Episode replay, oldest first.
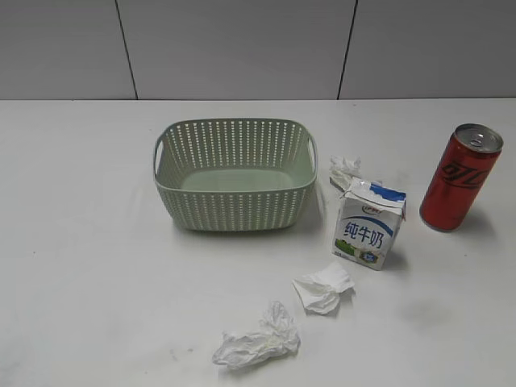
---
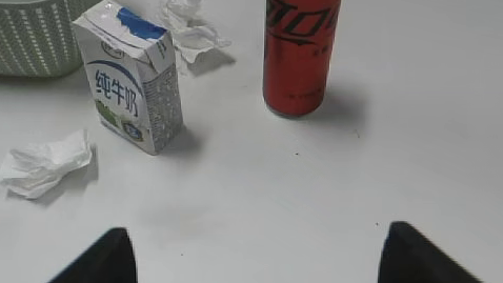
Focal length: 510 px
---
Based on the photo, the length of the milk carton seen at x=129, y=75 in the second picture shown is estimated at 12.1 cm.
